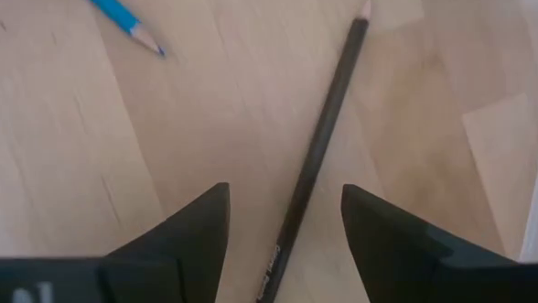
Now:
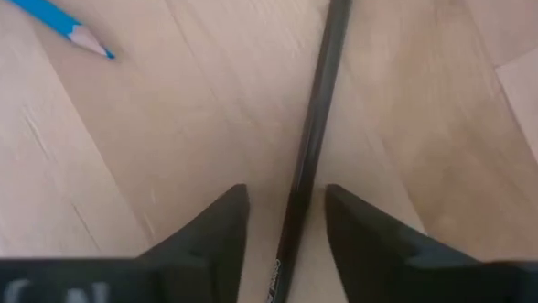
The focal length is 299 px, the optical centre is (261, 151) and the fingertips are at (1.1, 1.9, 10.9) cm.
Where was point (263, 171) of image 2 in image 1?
[275, 168]
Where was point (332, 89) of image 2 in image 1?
[339, 109]
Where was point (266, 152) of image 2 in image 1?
[279, 153]
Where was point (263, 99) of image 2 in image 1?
[282, 109]
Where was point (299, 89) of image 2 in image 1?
[313, 106]
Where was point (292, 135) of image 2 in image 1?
[302, 142]
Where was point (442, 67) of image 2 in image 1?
[423, 107]
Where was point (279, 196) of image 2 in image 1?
[284, 192]
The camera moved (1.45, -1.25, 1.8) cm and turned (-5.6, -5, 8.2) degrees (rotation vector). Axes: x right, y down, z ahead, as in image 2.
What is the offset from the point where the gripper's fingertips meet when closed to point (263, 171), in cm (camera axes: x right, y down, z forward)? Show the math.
Match in image 1: (275, 168)
Lens distortion: small
With the camera's turn undone = (275, 168) rotated by (5.6, 5, -8.2) degrees = (301, 135)
Shift in x = 301 − 263 = 38 px
Pixels from centre = 301 − 261 = 40 px
Depth = (focal length × move right − pixels from centre × move ahead) / shift = (299 × 1.45 − 40 × 1.8) / 38 = (433.55 − 72) / 38 = 361.55 / 38 = 9.5 cm
Right of the camera = (x − centre x) × depth / focal length = (263 − 261) × 9.5 / 299 = 0.1 cm
Down from the camera = (y − centre y) × depth / focal length = (171 − 151) × 9.5 / 299 = 0.6 cm
From the fingertips = (right, down, depth) − fingertips = (0.1, 0.6, 9.5) − (1.1, 1.9, 10.9) = (-1.0, -1.3, -1.4) cm
If I closed now, would that point be between the fingertips? maybe
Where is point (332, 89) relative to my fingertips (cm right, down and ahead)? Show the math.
Match in image 1: (339, 109)
Lens distortion: small
With the camera's turn undone = (339, 109) rotated by (5.6, 5, -8.2) degrees = (360, 64)
Shift in x = 360 − 332 = 28 px
Pixels from centre = 360 − 261 = 99 px
Depth = (focal length × move right − pixels from centre × move ahead) / shift = (299 × 1.45 − 99 × 1.8) / 28 = (433.55 − 178.2) / 28 = 255.35 / 28 = 9.1 cm
Right of the camera = (x − centre x) × depth / focal length = (332 − 261) × 9.1 / 299 = 2.2 cm
Down from the camera = (y − centre y) × depth / focal length = (89 − 151) × 9.1 / 299 = -1.9 cm
From the fingertips = (right, down, depth) − fingertips = (2.2, -1.9, 9.1) − (1.1, 1.9, 10.9) = (1.1, -3.8, -1.8) cm
If I closed now, would that point be between the fingertips? no
